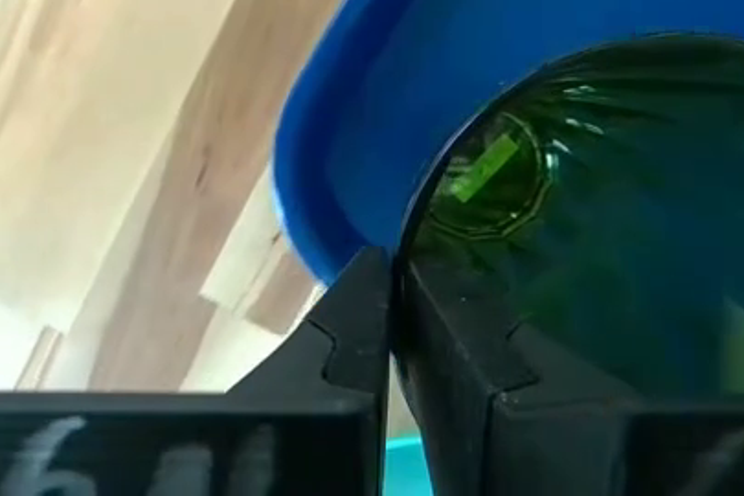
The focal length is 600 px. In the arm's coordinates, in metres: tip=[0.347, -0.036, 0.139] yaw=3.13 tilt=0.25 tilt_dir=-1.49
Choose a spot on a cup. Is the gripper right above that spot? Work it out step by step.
Cup: pixel (673, 258)
Where the gripper would land: (378, 178)
Offset right in the image ≈ 0.058 m
Offset up in the image ≈ -0.001 m
Image right, in the arm's axes = (cos(yaw), sin(yaw)) = (cos(3.13), sin(3.13)) = (-1.000, 0.012)
Image up, in the arm's axes = (-sin(yaw), cos(yaw)) = (-0.012, -1.000)
Move = offset right × image right + offset up × image up = 0.058 × (-1.000, 0.012) + (-0.001) × (-0.012, -1.000) = (-0.058, 0.002) m
Goal = tip + move = (0.347, -0.036) + (-0.058, 0.002) = (0.289, -0.034) m
Length of the move = √((-0.058)² + 0.002²) = 0.058 m
Lined up (within 0.02 m)? 0.058 ≥ 0.02, so no
